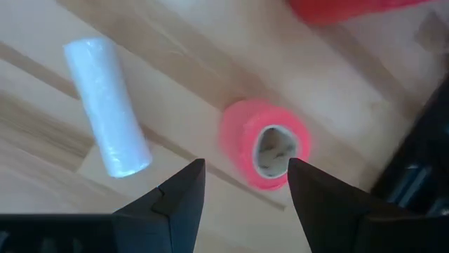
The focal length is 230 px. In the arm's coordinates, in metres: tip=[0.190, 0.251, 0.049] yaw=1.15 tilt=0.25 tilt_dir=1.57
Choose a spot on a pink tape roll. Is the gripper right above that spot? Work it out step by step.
Pink tape roll: pixel (264, 133)
Spot straight below the gripper: (236, 152)
Offset right in the image ≈ 0.015 m
Offset up in the image ≈ 0.011 m
Image right, in the arm's axes = (cos(yaw), sin(yaw)) = (cos(1.15), sin(1.15)) = (0.408, 0.913)
Image up, in the arm's axes = (-sin(yaw), cos(yaw)) = (-0.913, 0.408)
Move = offset right × image right + offset up × image up = 0.015 × (0.408, 0.913) + 0.011 × (-0.913, 0.408) = (-0.004, 0.018) m
Goal = tip + move = (0.190, 0.251) + (-0.004, 0.018) = (0.186, 0.269) m
Distance to move = √((-0.004)² + 0.018²) = 0.018 m
Lined up (within 0.02 m)? 0.018 < 0.02, so yes
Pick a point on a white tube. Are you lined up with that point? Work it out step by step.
White tube: pixel (91, 56)
Spot straight below the gripper: (236, 152)
Offset right in the image ≈ -0.076 m
Offset up in the image ≈ 0.052 m
Image right, in the arm's axes = (cos(yaw), sin(yaw)) = (cos(1.15), sin(1.15)) = (0.408, 0.913)
Image up, in the arm's axes = (-sin(yaw), cos(yaw)) = (-0.913, 0.408)
Move = offset right × image right + offset up × image up = -0.076 × (0.408, 0.913) + 0.052 × (-0.913, 0.408) = (-0.078, -0.048) m
Goal = tip + move = (0.190, 0.251) + (-0.078, -0.048) = (0.112, 0.203) m
Distance to move = √((-0.078)² + (-0.048)²) = 0.092 m
Lined up (within 0.02 m)? 0.092 ≥ 0.02, so no
